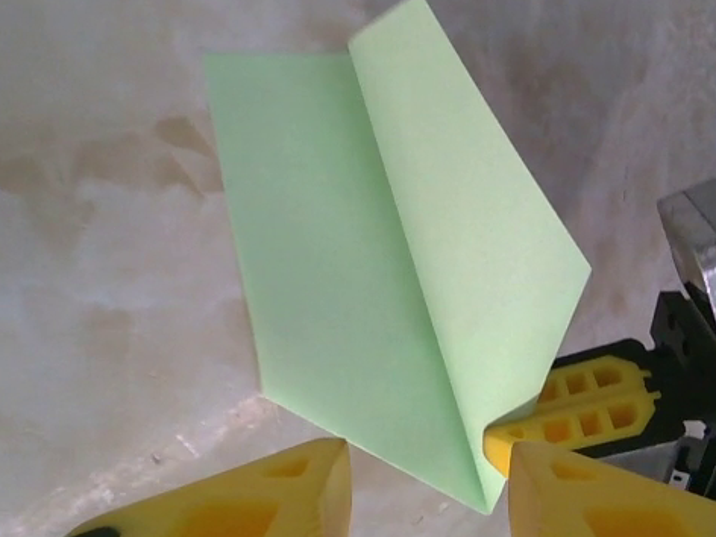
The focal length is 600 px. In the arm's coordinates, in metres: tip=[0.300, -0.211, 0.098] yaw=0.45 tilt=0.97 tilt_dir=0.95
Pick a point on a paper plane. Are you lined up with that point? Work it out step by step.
Paper plane: at (392, 264)
Where the gripper would land, going straight down: (158, 379)
Offset right in the image ≈ 0.082 m
Offset up in the image ≈ 0.025 m
Image right, in the arm's axes = (cos(yaw), sin(yaw)) = (cos(0.45), sin(0.45)) = (0.900, 0.435)
Image up, in the arm's axes = (-sin(yaw), cos(yaw)) = (-0.435, 0.900)
Move = offset right × image right + offset up × image up = 0.082 × (0.900, 0.435) + 0.025 × (-0.435, 0.900) = (0.063, 0.058) m
Target = tip + move = (0.300, -0.211) + (0.063, 0.058) = (0.363, -0.153) m
Distance to move = √(0.063² + 0.058²) = 0.086 m
Lined up (within 0.02 m)? 0.086 ≥ 0.02, so no
